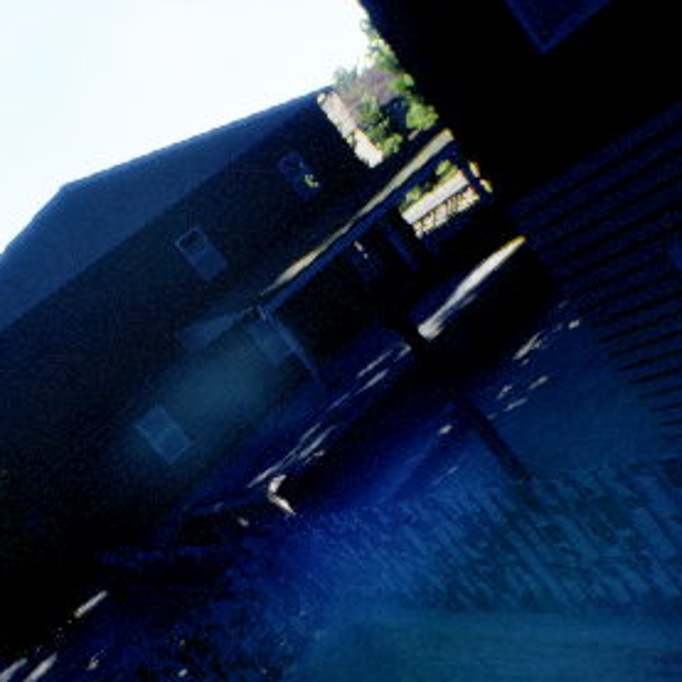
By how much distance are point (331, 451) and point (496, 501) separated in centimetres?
924

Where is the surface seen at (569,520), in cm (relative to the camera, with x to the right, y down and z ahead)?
(148, 120, 511)

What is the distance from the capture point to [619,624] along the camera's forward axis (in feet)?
17.7

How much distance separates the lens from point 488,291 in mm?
17677

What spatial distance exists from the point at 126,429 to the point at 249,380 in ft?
14.5

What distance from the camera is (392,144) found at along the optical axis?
65.5 meters

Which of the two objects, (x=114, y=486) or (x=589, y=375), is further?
(x=114, y=486)

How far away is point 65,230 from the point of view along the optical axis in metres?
23.8

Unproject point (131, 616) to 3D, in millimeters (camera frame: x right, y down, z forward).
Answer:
(-4203, 5557, 14866)

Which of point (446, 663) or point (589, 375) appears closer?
point (446, 663)

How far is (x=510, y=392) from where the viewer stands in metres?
14.6

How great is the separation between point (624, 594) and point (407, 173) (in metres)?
20.5

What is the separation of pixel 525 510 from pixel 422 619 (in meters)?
2.42

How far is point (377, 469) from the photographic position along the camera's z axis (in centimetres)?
1505

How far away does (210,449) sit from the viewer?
24.1m

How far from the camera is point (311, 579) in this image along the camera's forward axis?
8445mm

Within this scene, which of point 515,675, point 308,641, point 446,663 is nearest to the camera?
point 515,675

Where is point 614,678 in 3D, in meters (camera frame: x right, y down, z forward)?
(2.03, 2.54, 5.71)

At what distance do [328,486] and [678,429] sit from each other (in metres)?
7.94

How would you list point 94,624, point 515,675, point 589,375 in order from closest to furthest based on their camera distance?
point 515,675, point 589,375, point 94,624

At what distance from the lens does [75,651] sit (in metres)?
15.6

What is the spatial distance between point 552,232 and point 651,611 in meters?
3.29

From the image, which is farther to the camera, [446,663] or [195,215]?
[195,215]
